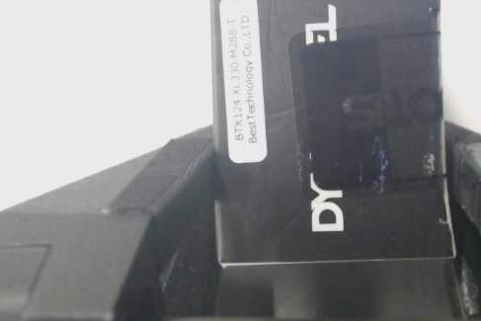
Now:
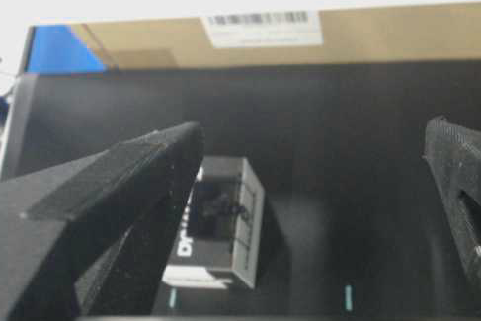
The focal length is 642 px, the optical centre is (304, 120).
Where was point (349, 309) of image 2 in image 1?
out of view
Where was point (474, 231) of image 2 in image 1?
on the gripper
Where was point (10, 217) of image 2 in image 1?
on the gripper
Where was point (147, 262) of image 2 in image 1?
on the gripper
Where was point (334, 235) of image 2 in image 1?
out of view
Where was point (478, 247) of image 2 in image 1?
moved
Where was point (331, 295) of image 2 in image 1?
out of view
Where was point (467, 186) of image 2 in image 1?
on the gripper
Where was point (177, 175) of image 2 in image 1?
on the gripper
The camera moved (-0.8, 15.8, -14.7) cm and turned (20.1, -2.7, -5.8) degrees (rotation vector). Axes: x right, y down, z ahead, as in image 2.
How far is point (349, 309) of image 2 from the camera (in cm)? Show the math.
In image 1: out of view, so can't triangulate
Depth: about 34.7 cm
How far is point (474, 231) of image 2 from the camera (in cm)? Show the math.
In image 1: it moves with the camera, so can't triangulate
Depth: about 13.6 cm
